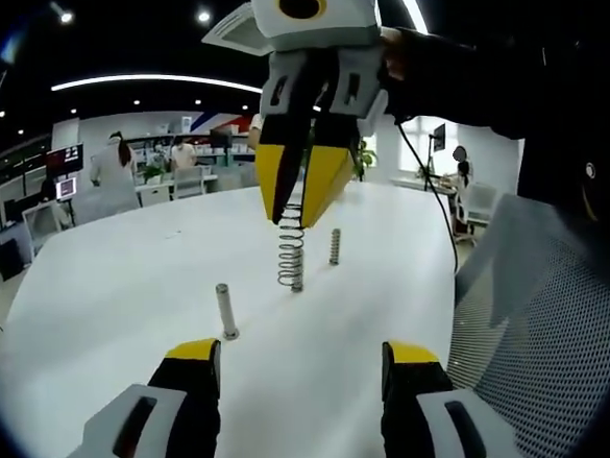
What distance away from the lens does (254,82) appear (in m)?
3.99

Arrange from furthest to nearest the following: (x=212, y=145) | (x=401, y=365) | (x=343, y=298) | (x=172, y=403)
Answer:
(x=212, y=145) → (x=343, y=298) → (x=401, y=365) → (x=172, y=403)

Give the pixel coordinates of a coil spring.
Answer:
(291, 248)

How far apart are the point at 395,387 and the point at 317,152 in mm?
119

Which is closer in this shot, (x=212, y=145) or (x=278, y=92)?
(x=278, y=92)

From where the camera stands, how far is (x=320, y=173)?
11.7 centimetres

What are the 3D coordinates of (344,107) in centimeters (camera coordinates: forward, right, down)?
(11.4, 2.3, -7.1)

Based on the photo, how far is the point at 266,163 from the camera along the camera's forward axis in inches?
5.11

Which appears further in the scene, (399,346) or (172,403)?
(399,346)

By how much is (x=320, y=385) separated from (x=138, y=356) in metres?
0.17

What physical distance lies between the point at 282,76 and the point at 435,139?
3165mm

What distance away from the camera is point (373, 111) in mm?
111

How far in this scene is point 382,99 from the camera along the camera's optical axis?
0.367 feet

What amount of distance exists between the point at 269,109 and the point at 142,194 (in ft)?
10.01

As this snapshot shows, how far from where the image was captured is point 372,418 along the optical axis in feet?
0.35

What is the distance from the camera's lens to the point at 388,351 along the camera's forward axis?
0.302ft

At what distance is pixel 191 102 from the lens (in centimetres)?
449.1

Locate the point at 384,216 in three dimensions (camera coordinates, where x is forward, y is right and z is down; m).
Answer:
(0.698, 0.262, -0.043)
